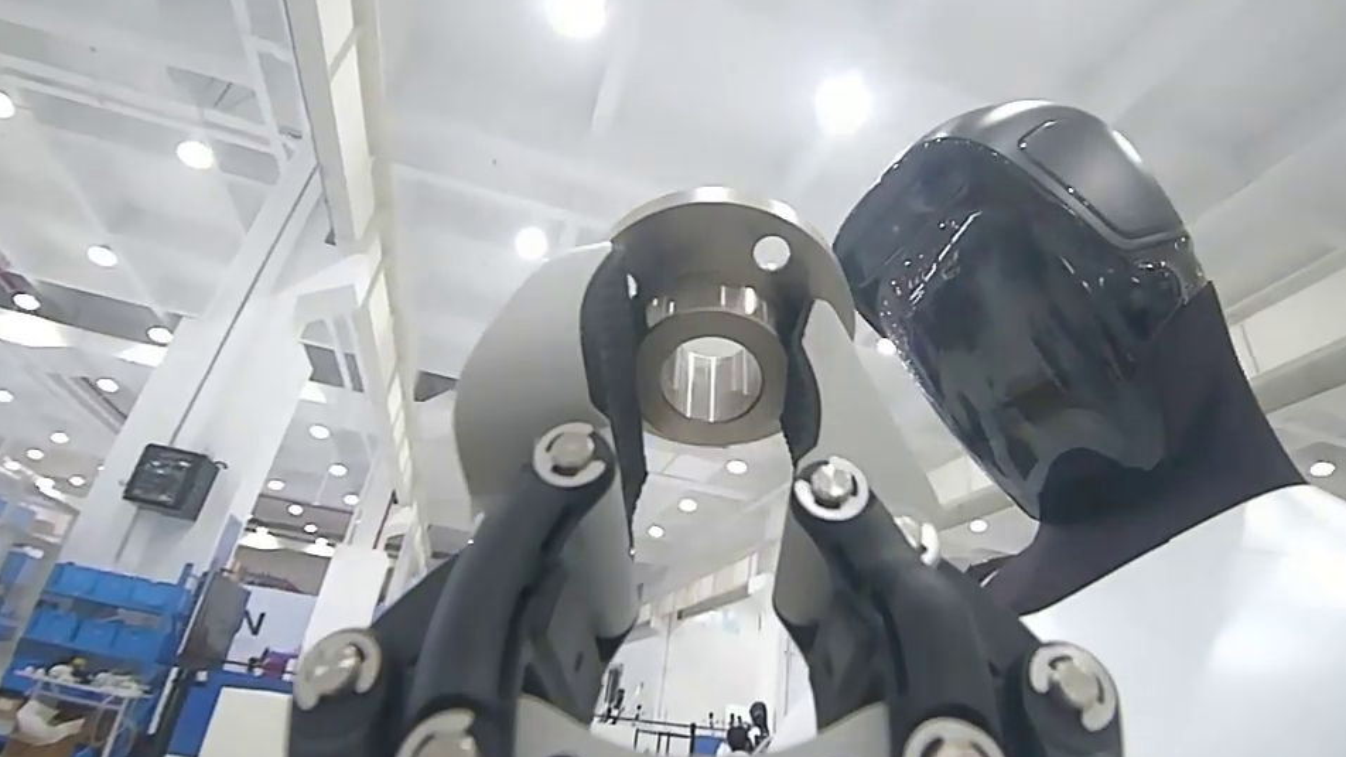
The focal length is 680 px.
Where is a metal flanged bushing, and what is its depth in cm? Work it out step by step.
Location: (726, 272)
Opposite edges: (718, 188), (759, 439)
Apparent span = sqrt((759 - 718)^2 + (439 - 188)^2) = 254 px
Physical span: about 5.1 cm
Depth = focal length * physical span / apparent span = 680 * 5.1 / 254 = 13.7 cm
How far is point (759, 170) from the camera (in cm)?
566.6
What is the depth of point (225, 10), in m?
4.679
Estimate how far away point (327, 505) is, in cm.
808.4
